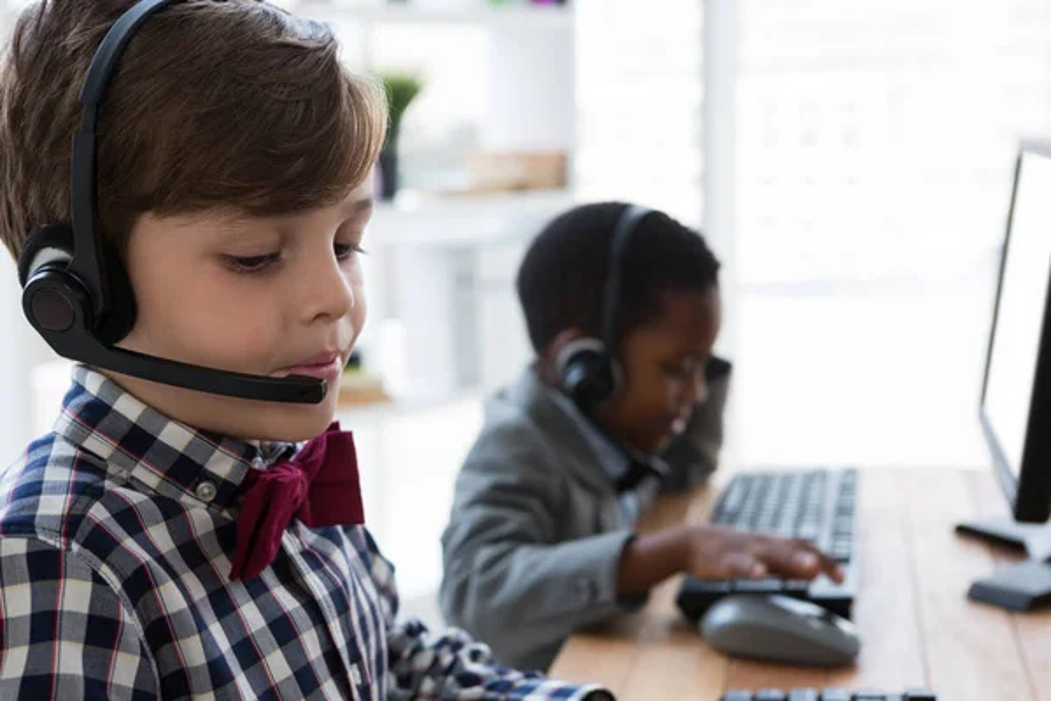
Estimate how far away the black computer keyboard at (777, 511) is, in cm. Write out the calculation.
Edges: (680, 585), (857, 585)
Physical span ≈ 14.1 cm
Span in the image = 857 - 680 = 177 px
Focal length ≈ 2140 px
Depth = focal length × physical span / span in the image = 2140 × 14.1 / 177 = 170.5 cm
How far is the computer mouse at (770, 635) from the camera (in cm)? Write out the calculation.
Edges: (701, 618), (860, 640)
Physical span ≈ 10.6 cm
Span in the image = √((860 - 701)² + (640 - 618)²) = 161 px
Depth = focal length × physical span / span in the image = 2140 × 10.6 / 161 = 140.9 cm
